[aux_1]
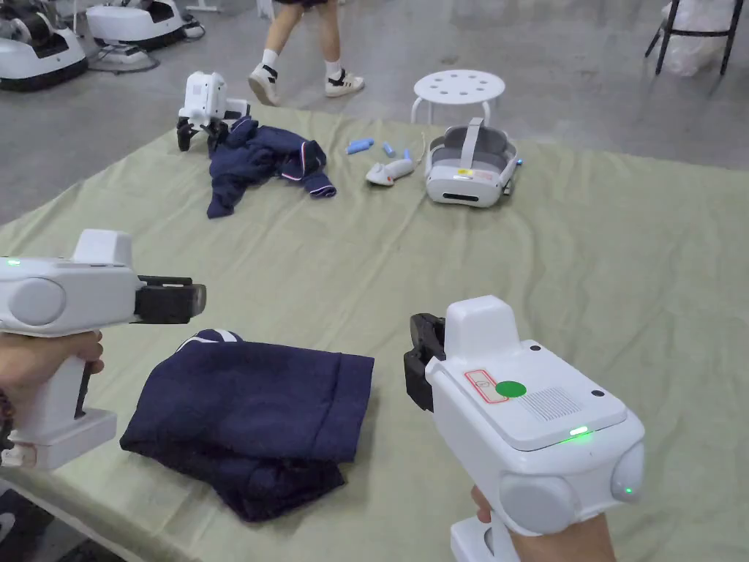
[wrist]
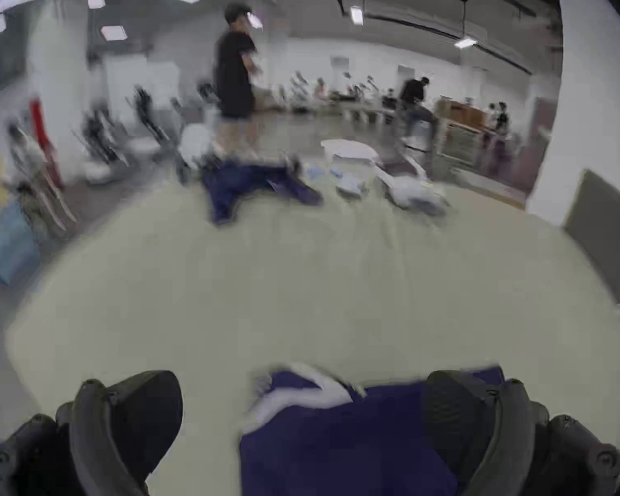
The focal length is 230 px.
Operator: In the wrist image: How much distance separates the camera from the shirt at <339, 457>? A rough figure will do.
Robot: Estimated at 15 cm.
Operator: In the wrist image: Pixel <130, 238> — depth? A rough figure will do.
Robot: That's 53 cm.
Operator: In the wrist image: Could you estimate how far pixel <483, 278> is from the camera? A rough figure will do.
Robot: It's 39 cm away.
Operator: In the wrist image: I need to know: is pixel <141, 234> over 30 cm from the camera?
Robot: Yes.
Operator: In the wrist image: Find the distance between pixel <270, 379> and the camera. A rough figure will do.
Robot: Pixel <270, 379> sits about 25 cm away.
